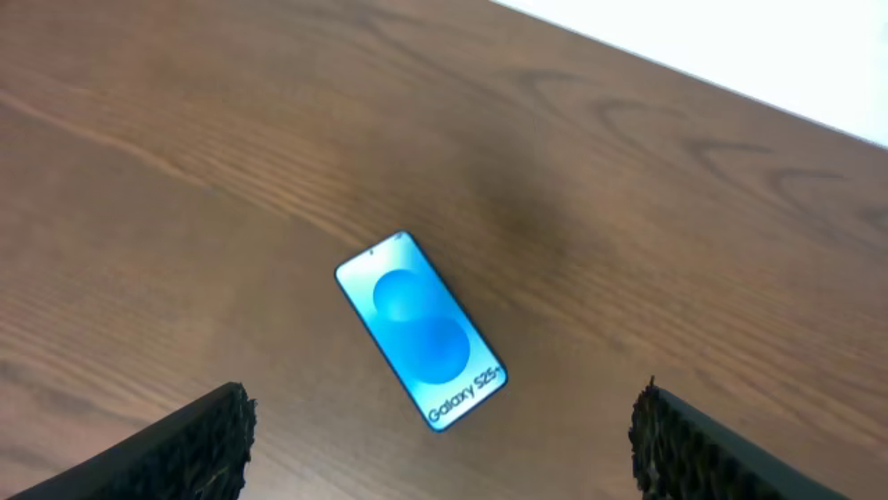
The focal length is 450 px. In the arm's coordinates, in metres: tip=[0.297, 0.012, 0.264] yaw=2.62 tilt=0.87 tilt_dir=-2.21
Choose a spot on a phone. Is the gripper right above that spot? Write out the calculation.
Phone: at (448, 368)
Going straight down, the gripper lands at: (397, 434)
Offset right in the image ≈ 0.038 m
Offset up in the image ≈ 0.050 m
Image right, in the arm's axes = (cos(yaw), sin(yaw)) = (cos(2.62), sin(2.62)) = (-0.867, 0.498)
Image up, in the arm's axes = (-sin(yaw), cos(yaw)) = (-0.498, -0.867)
Move = offset right * image right + offset up * image up = 0.038 * (-0.867, 0.498) + 0.050 * (-0.498, -0.867) = (-0.058, -0.024) m
New position = tip + move = (0.297, 0.012) + (-0.058, -0.024) = (0.239, -0.012) m
Length of the move = sqrt((-0.058)^2 + (-0.024)^2) = 0.063 m
Lined up (within 0.02 m)? 0.063 >= 0.02, so no
